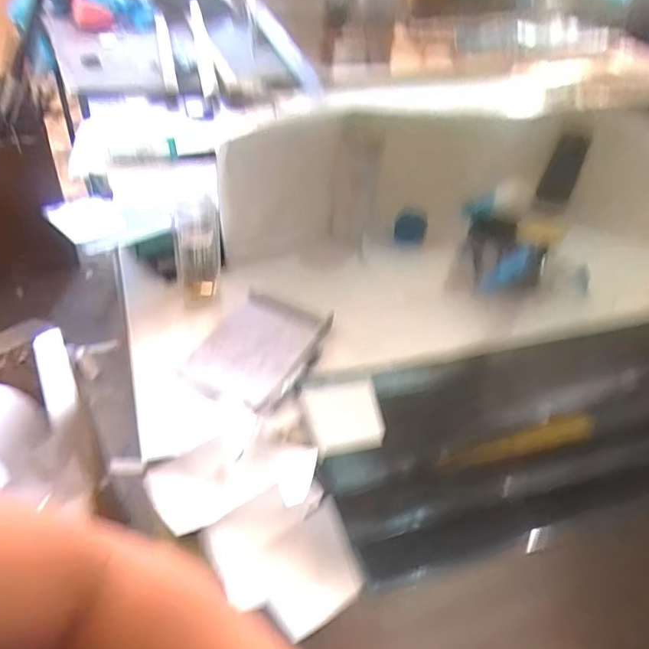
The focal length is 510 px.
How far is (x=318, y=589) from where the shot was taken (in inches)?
19.92

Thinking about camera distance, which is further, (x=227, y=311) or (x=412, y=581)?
(x=227, y=311)

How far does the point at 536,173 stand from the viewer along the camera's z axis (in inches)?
44.92

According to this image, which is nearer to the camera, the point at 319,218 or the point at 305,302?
the point at 305,302

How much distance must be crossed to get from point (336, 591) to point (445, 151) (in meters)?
0.83

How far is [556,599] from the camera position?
0.50 m

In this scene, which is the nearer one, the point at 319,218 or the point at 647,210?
the point at 319,218

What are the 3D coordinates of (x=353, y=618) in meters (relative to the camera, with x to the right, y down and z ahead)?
(0.027, 0.278, 0.485)

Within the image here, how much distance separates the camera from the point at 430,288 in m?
0.93

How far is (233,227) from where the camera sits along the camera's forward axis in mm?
928

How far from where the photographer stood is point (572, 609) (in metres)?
0.49

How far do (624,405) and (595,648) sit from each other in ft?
1.14

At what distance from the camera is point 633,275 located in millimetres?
947

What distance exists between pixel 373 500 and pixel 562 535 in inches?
7.79

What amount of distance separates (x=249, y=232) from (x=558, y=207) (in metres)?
0.68

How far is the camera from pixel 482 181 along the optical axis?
1.12m

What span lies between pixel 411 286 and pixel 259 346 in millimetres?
325

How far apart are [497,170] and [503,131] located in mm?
88

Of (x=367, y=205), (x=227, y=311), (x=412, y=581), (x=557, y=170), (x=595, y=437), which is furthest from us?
(x=557, y=170)

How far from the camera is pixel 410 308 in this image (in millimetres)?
933

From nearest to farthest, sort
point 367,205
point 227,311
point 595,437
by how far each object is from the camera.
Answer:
point 595,437, point 227,311, point 367,205

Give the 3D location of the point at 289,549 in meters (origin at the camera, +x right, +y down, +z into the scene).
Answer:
(-0.036, 0.233, 0.530)

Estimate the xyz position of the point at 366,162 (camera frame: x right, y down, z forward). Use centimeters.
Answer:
(7.2, -28.1, 88.6)
